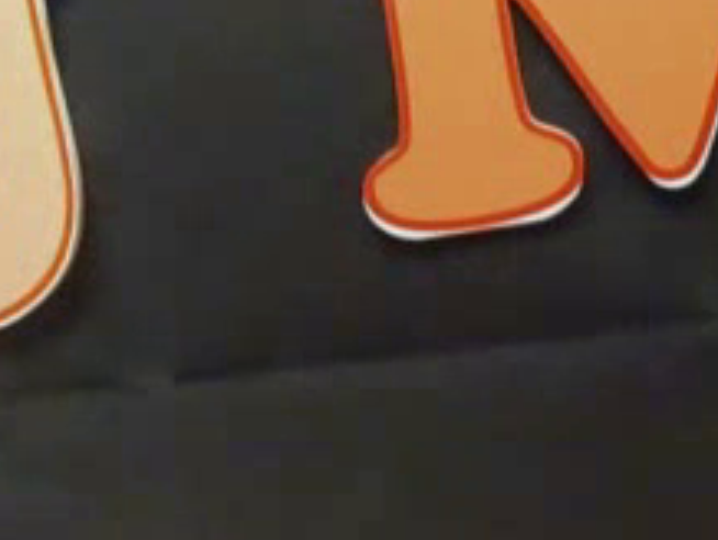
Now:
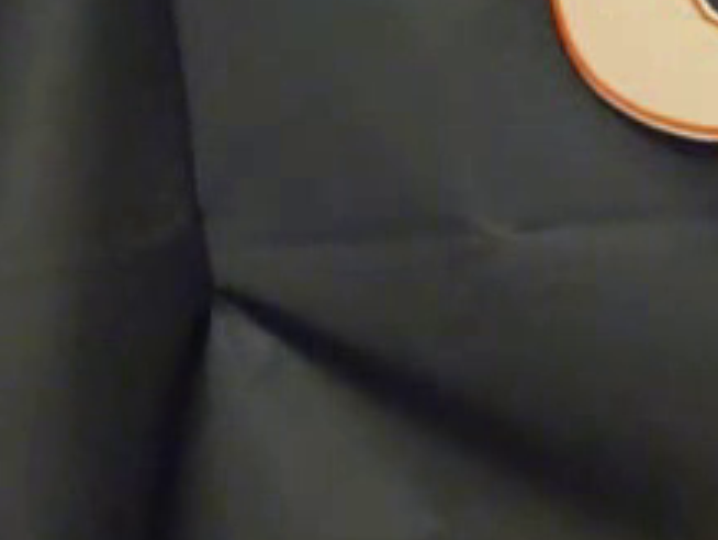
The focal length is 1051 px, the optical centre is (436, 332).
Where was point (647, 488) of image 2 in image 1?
out of view
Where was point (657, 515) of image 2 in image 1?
out of view
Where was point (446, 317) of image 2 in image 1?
out of view
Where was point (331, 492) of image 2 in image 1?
out of view
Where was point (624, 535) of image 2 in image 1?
out of view
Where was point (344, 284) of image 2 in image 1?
out of view
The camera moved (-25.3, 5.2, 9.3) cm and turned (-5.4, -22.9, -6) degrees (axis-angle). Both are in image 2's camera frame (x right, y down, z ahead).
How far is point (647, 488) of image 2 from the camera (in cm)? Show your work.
Match in image 1: out of view, so can't triangulate
Depth ≈ 79.8 cm
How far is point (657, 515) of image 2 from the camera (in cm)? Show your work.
Match in image 1: out of view, so can't triangulate
Depth ≈ 80.5 cm
